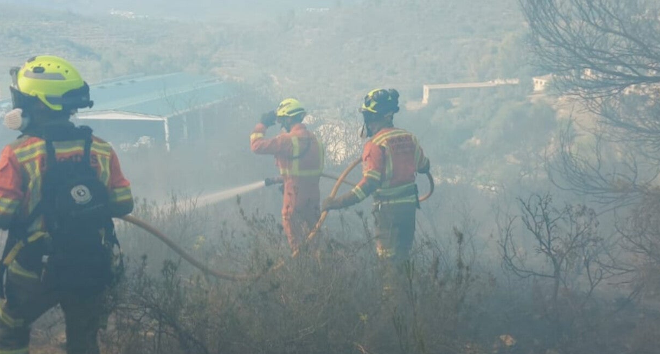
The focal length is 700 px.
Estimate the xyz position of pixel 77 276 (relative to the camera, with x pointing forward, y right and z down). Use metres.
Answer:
(3.89, -1.44, 0.57)

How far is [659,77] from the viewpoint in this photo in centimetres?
1004

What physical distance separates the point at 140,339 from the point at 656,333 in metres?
5.12

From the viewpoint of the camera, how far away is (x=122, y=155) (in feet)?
49.1

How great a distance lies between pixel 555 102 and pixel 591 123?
281 cm

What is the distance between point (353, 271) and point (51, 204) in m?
2.36

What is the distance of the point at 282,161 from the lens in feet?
27.4

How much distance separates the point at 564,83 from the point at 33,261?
10.7 meters

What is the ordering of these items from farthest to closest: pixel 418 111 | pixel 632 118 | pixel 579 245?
1. pixel 418 111
2. pixel 632 118
3. pixel 579 245

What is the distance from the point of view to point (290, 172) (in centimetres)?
831

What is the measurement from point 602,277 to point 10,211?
5.95 meters

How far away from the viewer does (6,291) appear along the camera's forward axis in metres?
3.85

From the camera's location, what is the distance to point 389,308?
4574 mm

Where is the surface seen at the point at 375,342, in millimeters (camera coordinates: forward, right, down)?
(4302, 275, 1012)

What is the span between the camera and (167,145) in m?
15.4

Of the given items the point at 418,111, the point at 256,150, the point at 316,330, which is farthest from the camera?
the point at 418,111

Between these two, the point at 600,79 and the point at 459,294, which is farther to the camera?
the point at 600,79

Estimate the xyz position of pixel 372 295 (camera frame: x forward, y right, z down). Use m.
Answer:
(5.21, 0.31, 0.87)

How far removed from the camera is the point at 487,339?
21.9 ft

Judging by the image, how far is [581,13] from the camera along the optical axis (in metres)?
11.7

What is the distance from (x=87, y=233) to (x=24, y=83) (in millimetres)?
922

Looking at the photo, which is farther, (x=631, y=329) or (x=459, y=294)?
(x=631, y=329)

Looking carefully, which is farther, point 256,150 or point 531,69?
point 531,69
